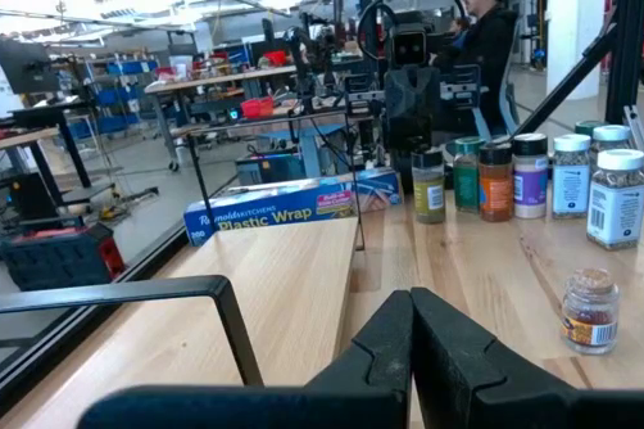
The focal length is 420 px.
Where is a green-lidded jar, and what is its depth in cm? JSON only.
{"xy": [466, 172], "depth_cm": 60.9}
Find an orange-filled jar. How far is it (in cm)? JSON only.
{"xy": [494, 153], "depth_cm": 55.5}
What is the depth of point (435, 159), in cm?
59.1
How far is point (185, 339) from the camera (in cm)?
34.3
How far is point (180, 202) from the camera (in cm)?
368.9
